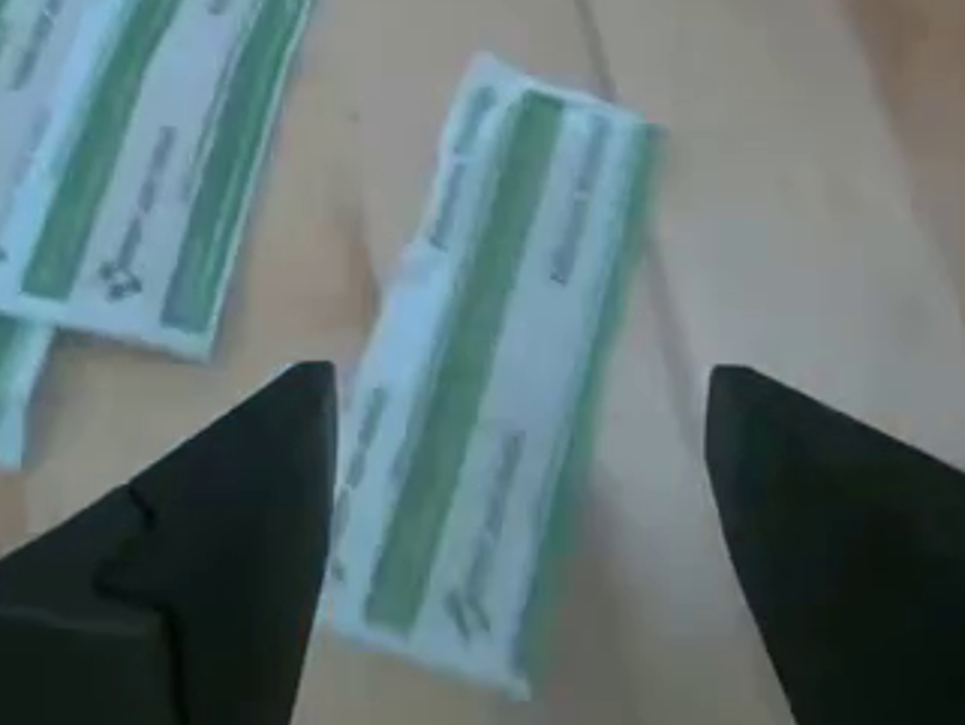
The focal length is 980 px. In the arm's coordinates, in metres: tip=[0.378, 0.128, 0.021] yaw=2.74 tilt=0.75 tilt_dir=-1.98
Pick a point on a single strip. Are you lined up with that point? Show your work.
Single strip: pixel (488, 368)
Going straight down, the gripper lands at: (505, 451)
Error right in the picture ≈ -0.003 m
Error up in the picture ≈ 0.012 m
Picture right, in the arm's axes = (cos(yaw), sin(yaw)) = (cos(2.74), sin(2.74)) = (-0.920, 0.391)
Picture up, in the arm's axes = (-sin(yaw), cos(yaw)) = (-0.391, -0.920)
Move = error right * picture right + error up * picture up = -0.003 * (-0.920, 0.391) + 0.012 * (-0.391, -0.920) = (-0.002, -0.012) m
New position = tip + move = (0.378, 0.128) + (-0.002, -0.012) = (0.376, 0.116) m
Length of the move = sqrt((-0.002)^2 + (-0.012)^2) = 0.012 m
Lined up (within 0.02 m)? 0.012 < 0.02, so yes
